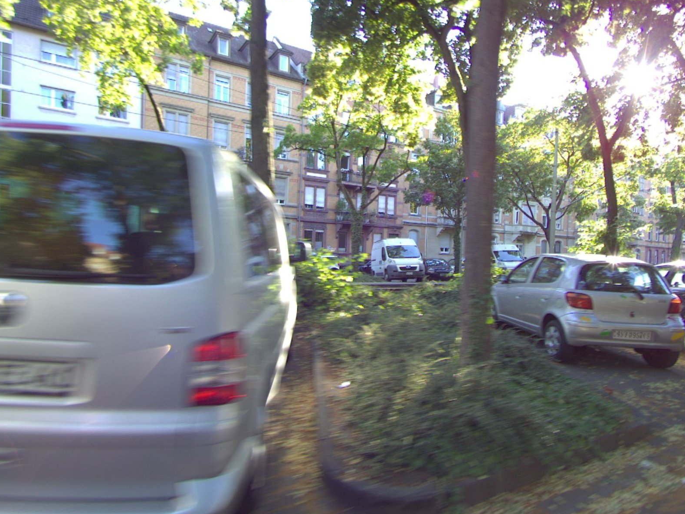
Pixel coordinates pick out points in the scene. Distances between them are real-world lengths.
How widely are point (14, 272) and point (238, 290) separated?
0.82 meters

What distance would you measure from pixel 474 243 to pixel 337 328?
8.69 feet

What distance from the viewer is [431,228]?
4542 centimetres

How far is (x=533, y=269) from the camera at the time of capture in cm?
719

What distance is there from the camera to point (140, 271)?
63.7 inches

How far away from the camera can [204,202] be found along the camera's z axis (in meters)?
1.73

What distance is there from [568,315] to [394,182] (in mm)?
37479

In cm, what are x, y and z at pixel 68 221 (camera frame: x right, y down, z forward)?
(-105, -13, 158)

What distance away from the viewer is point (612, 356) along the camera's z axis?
21.3 feet

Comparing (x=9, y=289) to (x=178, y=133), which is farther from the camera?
(x=178, y=133)

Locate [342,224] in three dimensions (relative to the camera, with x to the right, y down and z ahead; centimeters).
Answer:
(-9, -288, 3937)

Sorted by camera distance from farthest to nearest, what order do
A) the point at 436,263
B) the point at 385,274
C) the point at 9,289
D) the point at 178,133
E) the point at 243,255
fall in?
the point at 436,263
the point at 385,274
the point at 243,255
the point at 178,133
the point at 9,289

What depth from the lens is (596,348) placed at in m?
6.93

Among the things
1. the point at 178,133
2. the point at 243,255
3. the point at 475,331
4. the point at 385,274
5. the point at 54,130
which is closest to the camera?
the point at 54,130

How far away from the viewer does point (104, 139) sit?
168 centimetres

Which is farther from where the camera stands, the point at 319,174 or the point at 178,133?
the point at 319,174

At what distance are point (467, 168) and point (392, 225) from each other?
38875 millimetres

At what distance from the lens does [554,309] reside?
6.10 meters

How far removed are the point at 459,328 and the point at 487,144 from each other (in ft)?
5.27

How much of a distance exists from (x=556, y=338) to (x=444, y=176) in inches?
1075

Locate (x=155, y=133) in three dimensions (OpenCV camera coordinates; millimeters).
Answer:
(-775, -488, 1726)

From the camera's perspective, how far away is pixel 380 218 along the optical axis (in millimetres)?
41756

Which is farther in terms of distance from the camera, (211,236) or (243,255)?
(243,255)
